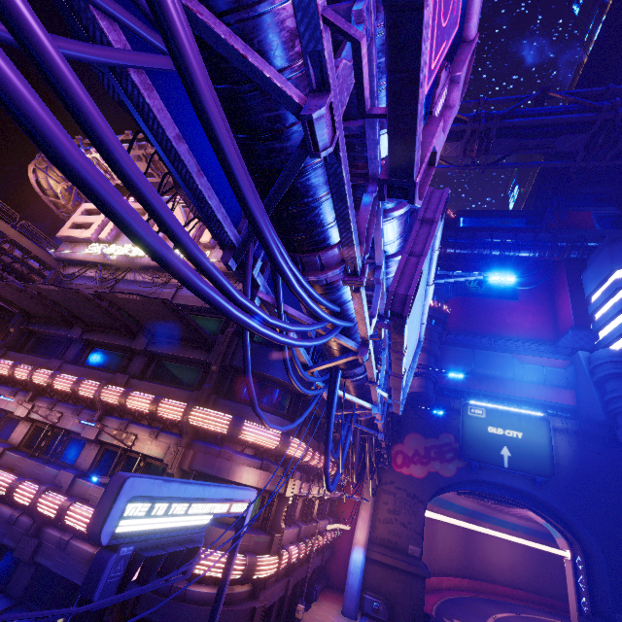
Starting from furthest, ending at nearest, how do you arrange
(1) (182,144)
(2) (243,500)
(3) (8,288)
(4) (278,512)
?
(3) (8,288)
(4) (278,512)
(2) (243,500)
(1) (182,144)

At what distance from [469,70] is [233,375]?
1424 cm

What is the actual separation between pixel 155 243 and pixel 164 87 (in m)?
3.39

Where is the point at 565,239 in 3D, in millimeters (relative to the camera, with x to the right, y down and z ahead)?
(36671, -10307, 44875)

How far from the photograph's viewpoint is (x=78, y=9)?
2.60 metres

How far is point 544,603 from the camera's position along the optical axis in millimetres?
49750

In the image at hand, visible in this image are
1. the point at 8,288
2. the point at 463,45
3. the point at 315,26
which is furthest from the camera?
the point at 8,288

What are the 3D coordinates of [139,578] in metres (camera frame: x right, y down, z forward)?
(-2.82, 4.40, 5.11)

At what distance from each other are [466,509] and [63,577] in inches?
2090

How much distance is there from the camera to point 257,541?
1294 centimetres

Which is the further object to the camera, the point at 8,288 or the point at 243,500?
the point at 8,288

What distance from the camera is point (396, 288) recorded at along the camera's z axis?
5.14 m

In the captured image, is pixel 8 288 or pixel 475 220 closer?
pixel 8 288

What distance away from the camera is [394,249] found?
320 inches

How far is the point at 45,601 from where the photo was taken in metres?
11.9

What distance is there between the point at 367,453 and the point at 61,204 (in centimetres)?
3463

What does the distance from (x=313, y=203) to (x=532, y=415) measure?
34837 millimetres

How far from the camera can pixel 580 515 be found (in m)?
25.7

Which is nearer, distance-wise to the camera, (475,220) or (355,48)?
(355,48)

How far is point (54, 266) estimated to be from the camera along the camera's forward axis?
28109 mm

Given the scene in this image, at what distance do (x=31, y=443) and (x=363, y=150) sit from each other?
21.3 metres

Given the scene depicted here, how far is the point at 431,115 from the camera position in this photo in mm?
3445

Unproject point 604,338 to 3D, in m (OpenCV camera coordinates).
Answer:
(33.00, 3.11, 34.91)
